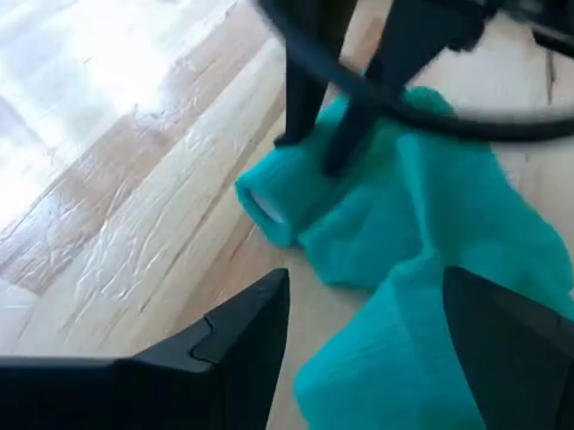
For the bandage seen at <396, 346> and the surface at <78, 283>, which is farther from the camera? The surface at <78, 283>, by depth.
Estimate depth: the surface at <531, 65>. No need to be exact. 23 cm, roughly.
Compute the depth of the short tube seen at <270, 196> in camera coordinates. No need to be exact. Close to 15 cm.
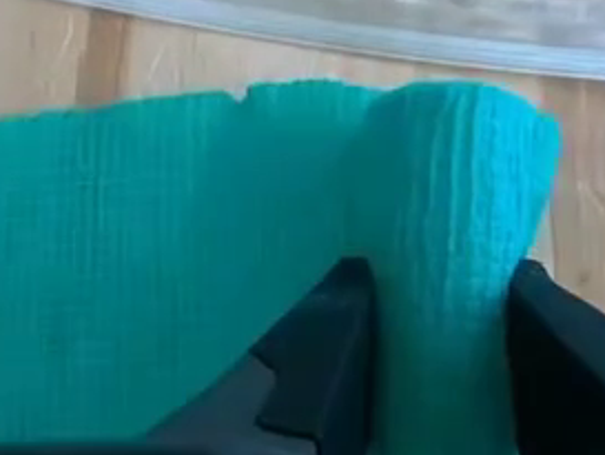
For the surface at <371, 3> and the surface at <306, 318>, which is farther from the camera? The surface at <371, 3>, by depth.
Estimate depth: the surface at <579, 338>. No need to be exact. 8 cm, roughly.
Compute the depth of the surface at <366, 69> in camera coordinates. No need to be exact. Close to 12 cm.
